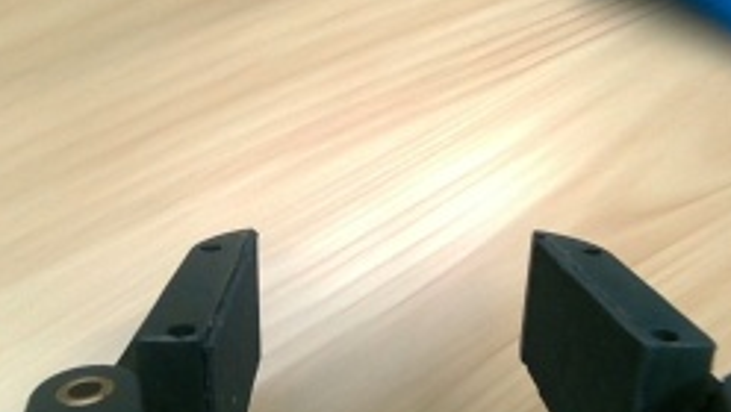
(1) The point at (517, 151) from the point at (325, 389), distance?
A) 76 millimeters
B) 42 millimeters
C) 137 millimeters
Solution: A)
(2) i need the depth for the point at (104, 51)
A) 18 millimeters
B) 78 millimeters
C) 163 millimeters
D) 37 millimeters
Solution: C)
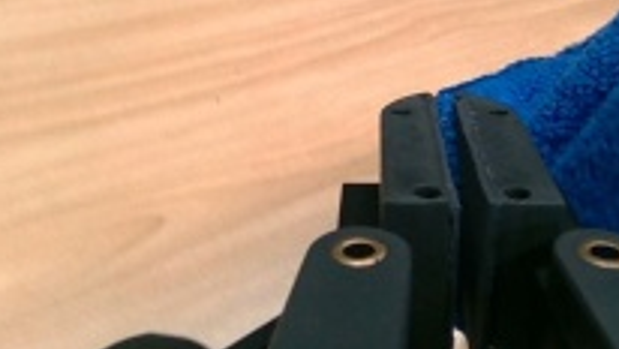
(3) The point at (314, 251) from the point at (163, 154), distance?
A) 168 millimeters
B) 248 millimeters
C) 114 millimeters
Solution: A)
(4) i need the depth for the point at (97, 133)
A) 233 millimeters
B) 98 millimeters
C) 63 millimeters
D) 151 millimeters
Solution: A)
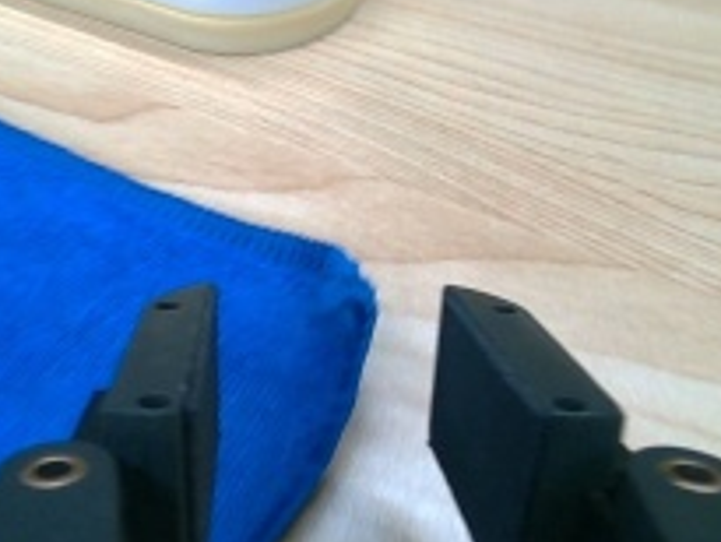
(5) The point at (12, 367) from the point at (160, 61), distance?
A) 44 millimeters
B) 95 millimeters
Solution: B)
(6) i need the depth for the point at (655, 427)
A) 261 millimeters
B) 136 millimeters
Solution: B)
